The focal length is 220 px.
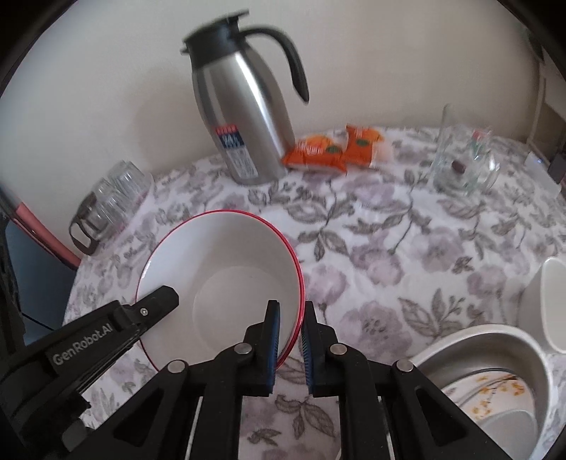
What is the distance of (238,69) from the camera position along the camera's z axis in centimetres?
20.1

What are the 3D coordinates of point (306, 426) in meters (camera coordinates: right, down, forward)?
(0.018, 0.167, 0.155)

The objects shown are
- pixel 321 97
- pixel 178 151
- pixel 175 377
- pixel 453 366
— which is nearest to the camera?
pixel 175 377

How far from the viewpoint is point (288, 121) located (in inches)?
11.89

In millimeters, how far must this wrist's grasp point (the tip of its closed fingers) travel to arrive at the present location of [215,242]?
73

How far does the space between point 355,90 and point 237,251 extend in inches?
15.22

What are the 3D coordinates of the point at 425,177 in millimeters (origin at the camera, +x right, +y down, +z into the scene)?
(207, -108, 264)

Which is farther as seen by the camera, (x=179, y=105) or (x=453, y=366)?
(x=179, y=105)

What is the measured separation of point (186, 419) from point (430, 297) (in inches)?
9.07

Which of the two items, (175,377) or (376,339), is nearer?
(175,377)

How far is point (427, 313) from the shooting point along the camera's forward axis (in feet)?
0.594

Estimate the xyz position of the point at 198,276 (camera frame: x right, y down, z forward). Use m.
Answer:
(-0.071, 0.022, 0.165)

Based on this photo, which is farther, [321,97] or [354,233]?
[321,97]

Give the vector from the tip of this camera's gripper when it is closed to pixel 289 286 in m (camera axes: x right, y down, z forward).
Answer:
(0.001, -0.013, 0.010)

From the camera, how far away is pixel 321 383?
0.213ft

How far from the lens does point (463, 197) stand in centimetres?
22.7

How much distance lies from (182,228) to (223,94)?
206 mm

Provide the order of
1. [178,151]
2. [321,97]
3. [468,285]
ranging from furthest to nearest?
[178,151] > [321,97] > [468,285]

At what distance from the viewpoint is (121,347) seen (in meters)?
0.066

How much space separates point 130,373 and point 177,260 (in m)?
0.239

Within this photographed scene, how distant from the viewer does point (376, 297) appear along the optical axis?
206mm

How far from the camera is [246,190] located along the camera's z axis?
342mm

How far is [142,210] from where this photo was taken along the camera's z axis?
15.93 inches

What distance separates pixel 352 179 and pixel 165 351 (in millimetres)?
303

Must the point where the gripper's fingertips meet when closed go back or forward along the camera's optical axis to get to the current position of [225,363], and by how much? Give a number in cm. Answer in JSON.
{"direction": "back", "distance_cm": 6.1}

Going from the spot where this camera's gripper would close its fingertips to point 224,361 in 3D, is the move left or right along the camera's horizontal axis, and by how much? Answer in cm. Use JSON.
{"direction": "left", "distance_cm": 2.4}

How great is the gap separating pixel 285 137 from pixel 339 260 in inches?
8.07
